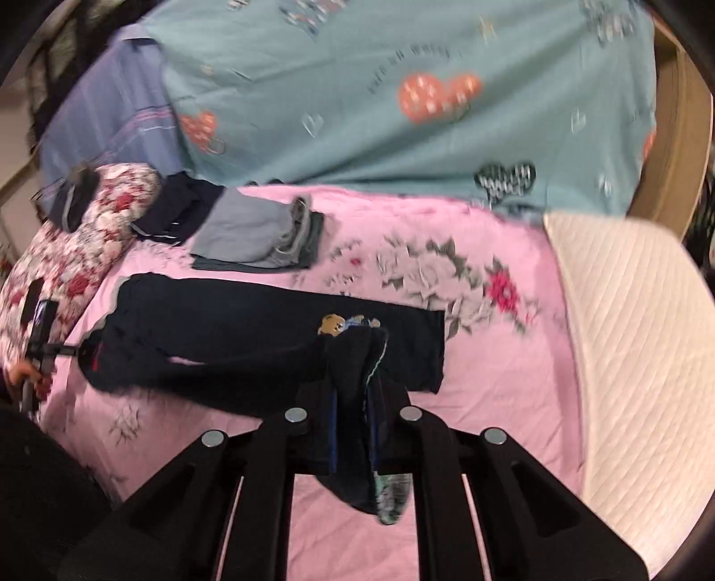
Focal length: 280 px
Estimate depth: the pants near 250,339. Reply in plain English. In camera coordinates, the pants near 250,339 has a depth of 0.353 m.
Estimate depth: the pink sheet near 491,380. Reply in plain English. In camera coordinates, the pink sheet near 491,380 has a depth of 0.314 m.
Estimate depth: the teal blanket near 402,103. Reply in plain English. In camera coordinates, the teal blanket near 402,103 has a depth of 0.445 m.
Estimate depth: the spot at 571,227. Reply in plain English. In camera coordinates, the spot at 571,227 has a depth of 0.387 m.
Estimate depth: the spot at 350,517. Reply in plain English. In camera coordinates, the spot at 350,517 has a depth of 0.223 m.
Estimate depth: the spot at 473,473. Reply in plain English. In camera coordinates, the spot at 473,473 has a depth of 0.063 m.
